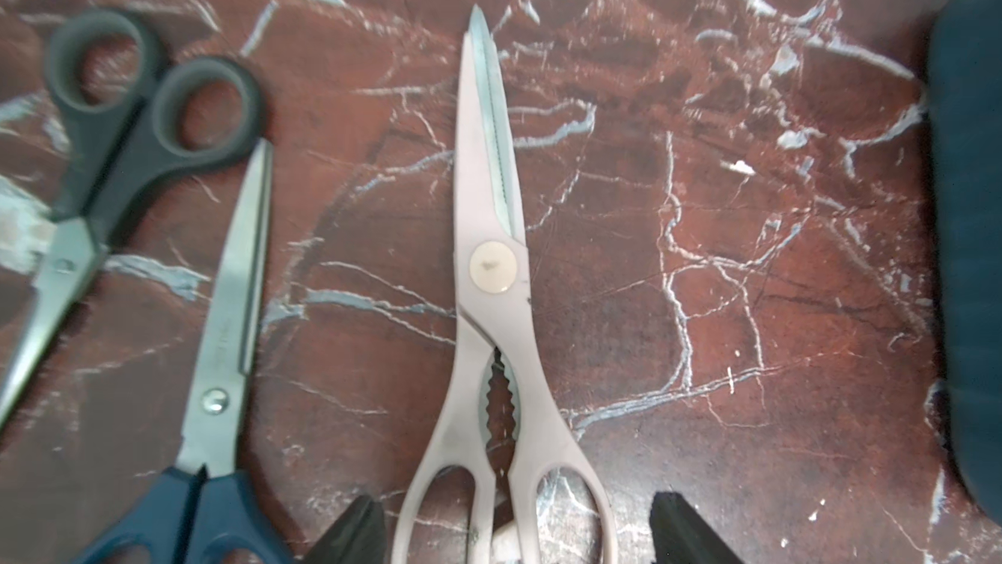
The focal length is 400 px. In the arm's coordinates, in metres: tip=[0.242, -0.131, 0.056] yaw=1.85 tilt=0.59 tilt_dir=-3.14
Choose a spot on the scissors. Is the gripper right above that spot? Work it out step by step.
Scissors: at (130, 154)
Going straight down, the gripper lands at: (493, 450)
Gap right in the image ≈ -0.113 m
Gap up in the image ≈ 0.090 m
Image right, in the arm's axes = (cos(yaw), sin(yaw)) = (cos(1.85), sin(1.85)) = (-0.276, 0.961)
Image up, in the arm's axes = (-sin(yaw), cos(yaw)) = (-0.961, -0.276)
Move = gap right × image right + gap up × image up = -0.113 × (-0.276, 0.961) + 0.090 × (-0.961, -0.276) = (-0.055, -0.133) m
Goal = tip + move = (0.242, -0.131) + (-0.055, -0.133) = (0.187, -0.264) m
Distance to move = √((-0.055)² + (-0.133)²) = 0.144 m
Lined up (within 0.02 m)? 0.144 ≥ 0.02, so no
